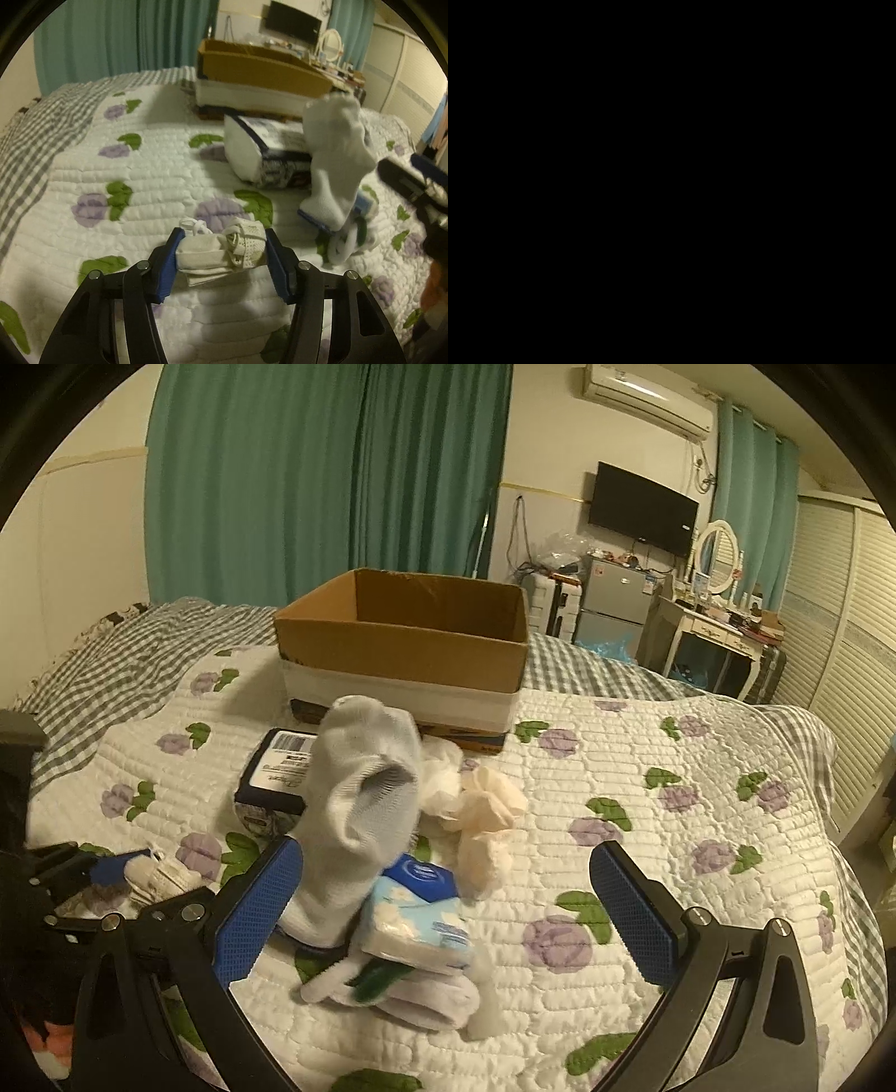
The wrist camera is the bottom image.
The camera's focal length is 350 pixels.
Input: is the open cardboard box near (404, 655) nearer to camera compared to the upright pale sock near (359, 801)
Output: No.
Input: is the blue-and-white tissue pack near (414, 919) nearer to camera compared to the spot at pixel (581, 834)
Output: Yes.
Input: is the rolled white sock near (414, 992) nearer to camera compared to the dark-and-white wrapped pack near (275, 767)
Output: Yes.
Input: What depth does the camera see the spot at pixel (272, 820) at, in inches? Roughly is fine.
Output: Approximately 7 inches.
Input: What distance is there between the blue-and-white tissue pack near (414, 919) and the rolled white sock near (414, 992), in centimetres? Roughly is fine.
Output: Approximately 4 centimetres.
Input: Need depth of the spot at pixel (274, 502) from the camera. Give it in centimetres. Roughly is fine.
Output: Approximately 108 centimetres.
